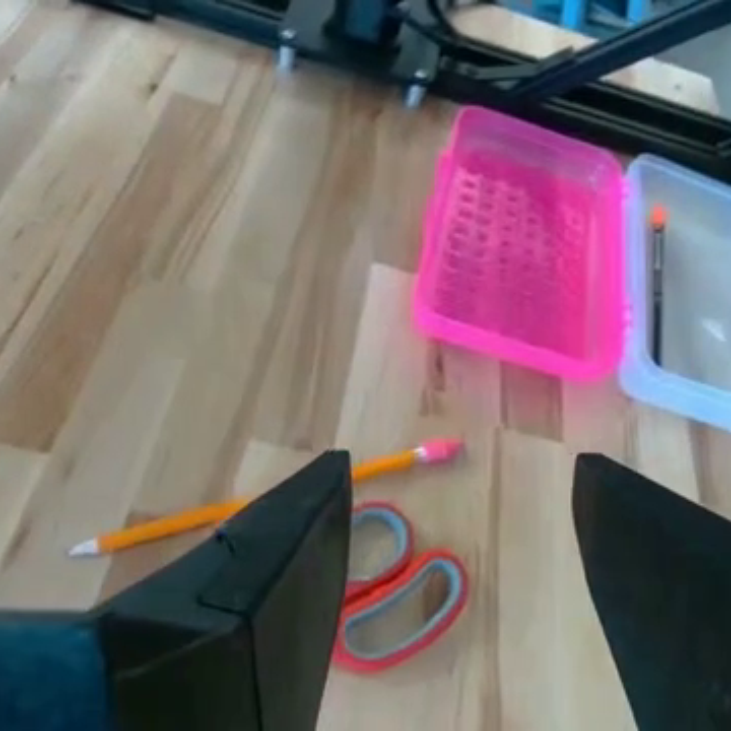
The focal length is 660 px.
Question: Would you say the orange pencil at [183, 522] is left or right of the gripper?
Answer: Left

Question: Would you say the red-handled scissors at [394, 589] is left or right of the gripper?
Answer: Left

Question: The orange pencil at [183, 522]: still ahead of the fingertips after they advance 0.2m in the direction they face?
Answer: No

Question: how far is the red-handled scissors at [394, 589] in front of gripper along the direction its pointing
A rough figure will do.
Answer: Around 16cm

